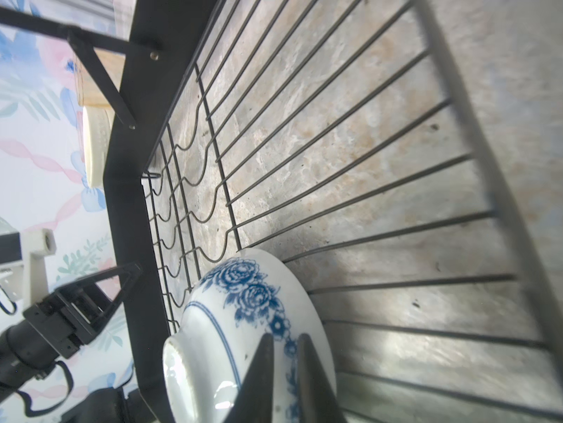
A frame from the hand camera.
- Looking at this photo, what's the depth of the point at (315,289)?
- about 6.2in
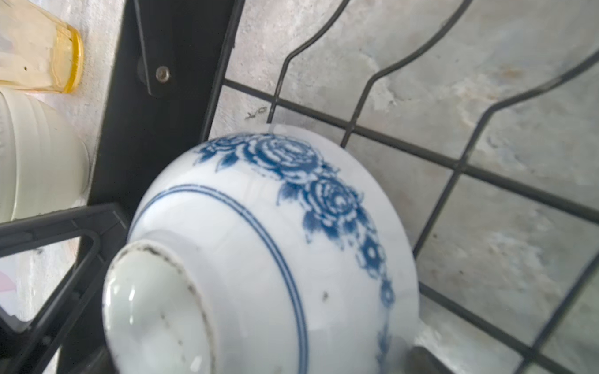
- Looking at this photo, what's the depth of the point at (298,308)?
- about 2.8in
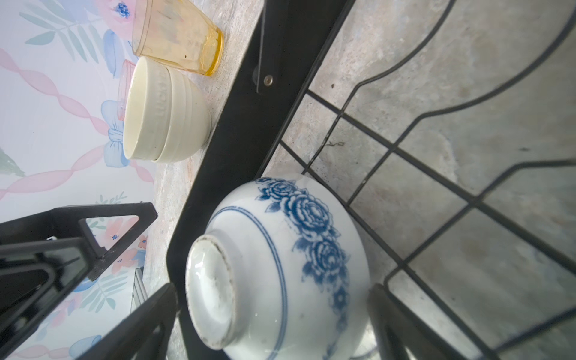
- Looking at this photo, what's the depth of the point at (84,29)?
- about 16.0in
